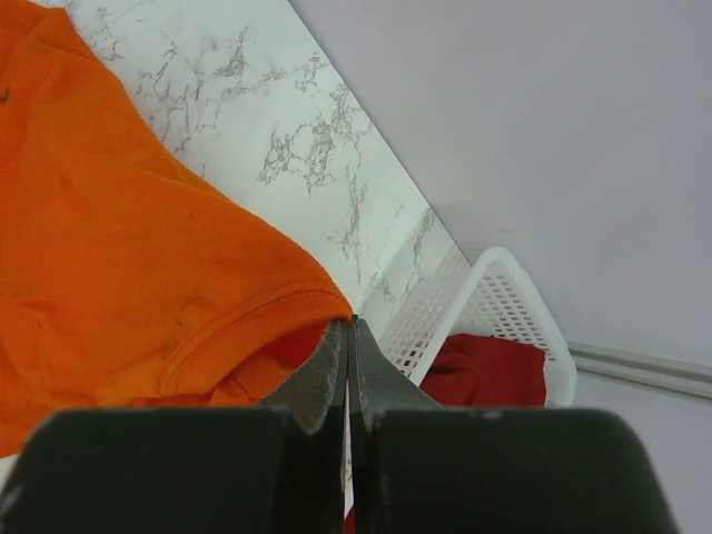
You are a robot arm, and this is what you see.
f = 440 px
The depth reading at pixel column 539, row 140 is 354 mm.
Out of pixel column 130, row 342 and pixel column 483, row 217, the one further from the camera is pixel column 483, row 217.
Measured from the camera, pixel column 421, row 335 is 389 mm away.
